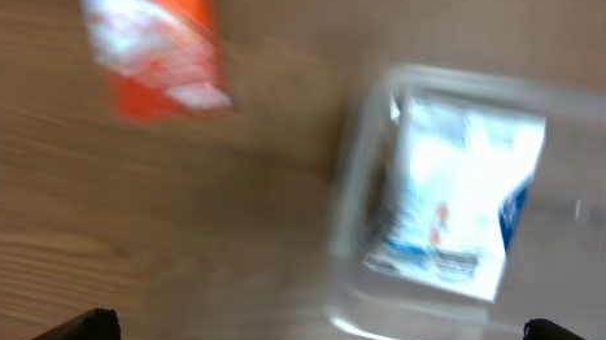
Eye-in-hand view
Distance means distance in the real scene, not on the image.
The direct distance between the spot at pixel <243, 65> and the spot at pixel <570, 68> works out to 9 inches.
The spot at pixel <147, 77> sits 11 inches from the camera.
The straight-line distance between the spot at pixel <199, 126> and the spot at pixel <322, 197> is 4 inches.
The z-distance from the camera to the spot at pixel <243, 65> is 12 inches.
